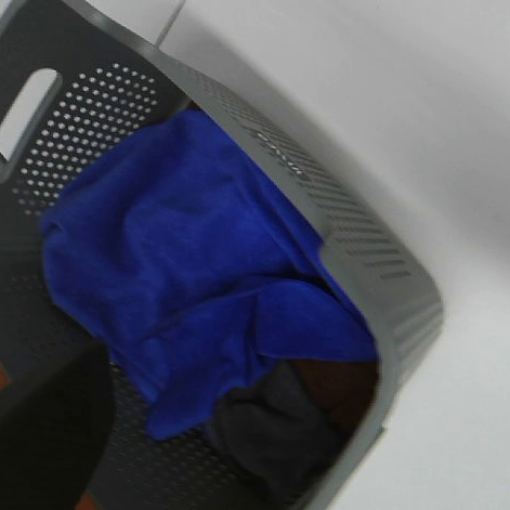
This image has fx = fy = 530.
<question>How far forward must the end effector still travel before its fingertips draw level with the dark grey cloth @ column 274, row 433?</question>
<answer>about 244 mm</answer>
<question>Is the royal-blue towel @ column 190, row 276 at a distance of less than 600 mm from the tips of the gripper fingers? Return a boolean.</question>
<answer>true</answer>
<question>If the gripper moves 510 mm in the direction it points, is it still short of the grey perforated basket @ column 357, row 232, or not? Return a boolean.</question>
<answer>false</answer>
